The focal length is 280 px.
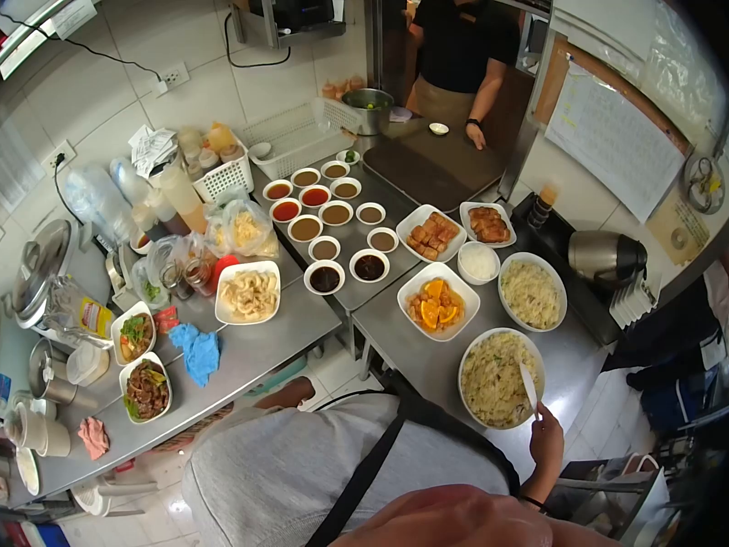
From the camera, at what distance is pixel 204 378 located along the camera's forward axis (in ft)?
1.598

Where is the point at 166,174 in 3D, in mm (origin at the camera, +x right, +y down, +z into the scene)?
(-468, -241, 515)

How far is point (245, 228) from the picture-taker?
0.628 meters

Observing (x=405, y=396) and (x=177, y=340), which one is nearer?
(x=405, y=396)

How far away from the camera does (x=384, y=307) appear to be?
61.9 cm

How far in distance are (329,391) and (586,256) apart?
1.130 meters

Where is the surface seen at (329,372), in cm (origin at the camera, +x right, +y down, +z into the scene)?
(-16.1, 47.0, 127.0)

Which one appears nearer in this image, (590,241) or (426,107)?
(590,241)

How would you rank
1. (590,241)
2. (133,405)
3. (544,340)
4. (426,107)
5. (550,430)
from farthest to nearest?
(426,107) > (544,340) > (590,241) > (133,405) > (550,430)

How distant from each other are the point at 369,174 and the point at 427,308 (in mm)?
464

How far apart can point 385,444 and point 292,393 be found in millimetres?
376

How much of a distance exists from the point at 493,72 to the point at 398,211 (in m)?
0.688

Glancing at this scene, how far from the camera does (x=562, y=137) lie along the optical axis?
0.474 meters

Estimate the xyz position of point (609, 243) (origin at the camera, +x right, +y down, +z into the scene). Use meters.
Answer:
(0.583, -0.067, 0.466)

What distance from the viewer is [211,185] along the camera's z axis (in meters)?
0.648

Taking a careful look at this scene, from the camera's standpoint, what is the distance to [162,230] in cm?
60.4

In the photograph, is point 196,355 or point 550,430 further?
point 196,355

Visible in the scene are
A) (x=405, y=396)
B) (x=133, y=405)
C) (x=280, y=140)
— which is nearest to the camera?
(x=405, y=396)

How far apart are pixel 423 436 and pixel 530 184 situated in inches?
29.47

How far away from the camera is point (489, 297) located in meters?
0.648

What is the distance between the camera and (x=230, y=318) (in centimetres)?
54.0

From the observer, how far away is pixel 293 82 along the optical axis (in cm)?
79.4

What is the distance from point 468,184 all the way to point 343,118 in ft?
1.540
